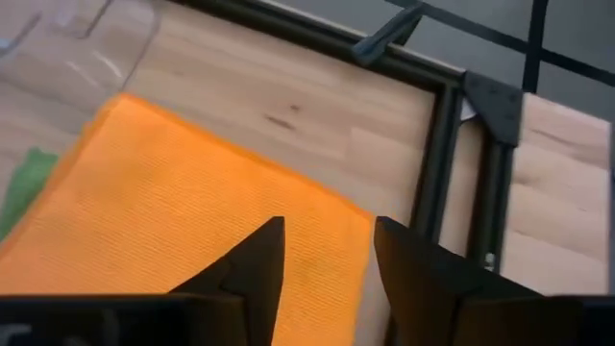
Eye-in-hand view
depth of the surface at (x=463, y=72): 11.8 inches
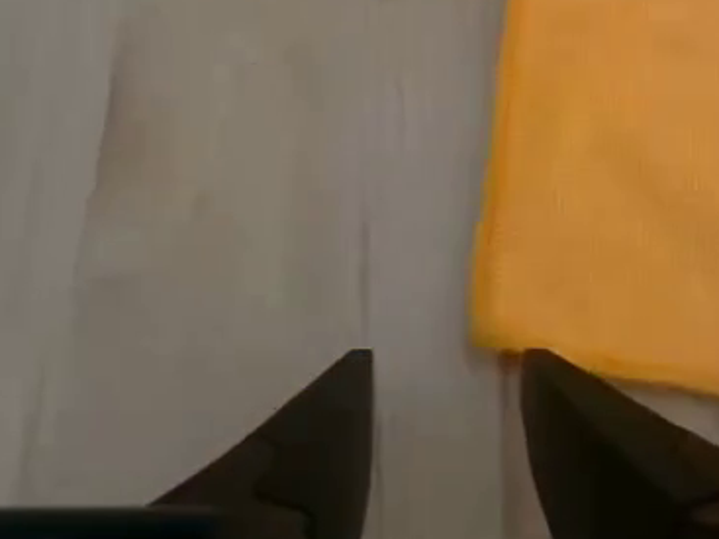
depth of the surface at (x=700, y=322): 5.3 inches
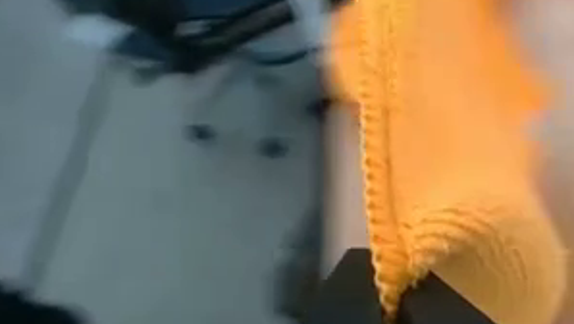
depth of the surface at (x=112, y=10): 72.7 inches
